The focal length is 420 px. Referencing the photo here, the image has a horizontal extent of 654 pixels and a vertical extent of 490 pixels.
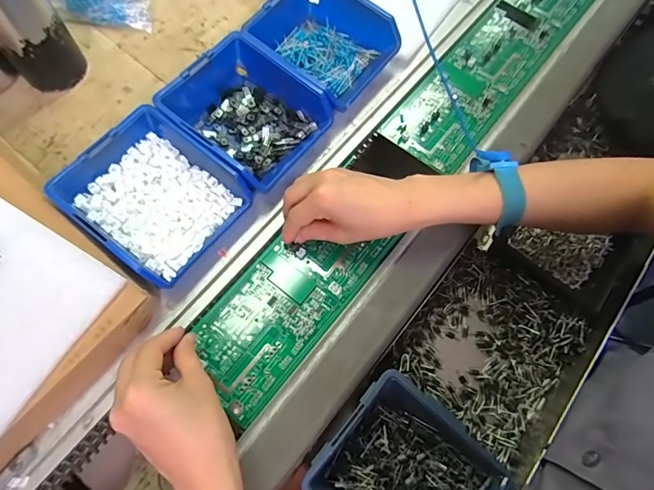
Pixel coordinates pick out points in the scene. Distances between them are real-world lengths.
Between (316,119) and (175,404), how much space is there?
0.29 metres

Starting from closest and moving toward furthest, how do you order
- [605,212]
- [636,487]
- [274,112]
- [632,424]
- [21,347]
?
[636,487] → [632,424] → [21,347] → [605,212] → [274,112]

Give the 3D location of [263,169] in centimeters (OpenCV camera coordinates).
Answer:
(-6.3, -7.6, 42.0)

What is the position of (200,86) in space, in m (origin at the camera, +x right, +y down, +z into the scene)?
(-0.126, -0.159, 0.419)

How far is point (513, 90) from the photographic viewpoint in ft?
1.57

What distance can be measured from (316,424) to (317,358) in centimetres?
5.2

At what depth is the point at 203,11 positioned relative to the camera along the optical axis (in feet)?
1.63

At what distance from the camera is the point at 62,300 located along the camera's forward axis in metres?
0.33

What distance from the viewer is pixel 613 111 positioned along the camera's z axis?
1.542 ft

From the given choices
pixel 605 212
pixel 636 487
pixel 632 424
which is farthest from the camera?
pixel 605 212

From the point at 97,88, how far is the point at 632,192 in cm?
52.0

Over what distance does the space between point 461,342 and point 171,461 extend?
28.6cm

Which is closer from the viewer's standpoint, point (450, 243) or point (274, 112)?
point (450, 243)

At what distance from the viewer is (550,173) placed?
1.169ft

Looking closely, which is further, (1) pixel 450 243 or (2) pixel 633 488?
(1) pixel 450 243

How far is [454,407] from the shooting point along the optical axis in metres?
0.40

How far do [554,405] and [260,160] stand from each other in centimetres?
37.7

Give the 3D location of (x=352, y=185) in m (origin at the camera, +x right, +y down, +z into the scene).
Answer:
(0.021, -0.050, 0.350)

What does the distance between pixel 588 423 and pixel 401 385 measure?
13.4cm

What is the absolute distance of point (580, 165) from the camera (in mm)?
356

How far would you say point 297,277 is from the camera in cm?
39.6

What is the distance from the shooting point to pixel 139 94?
0.45 metres

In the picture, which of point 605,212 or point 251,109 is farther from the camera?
point 251,109
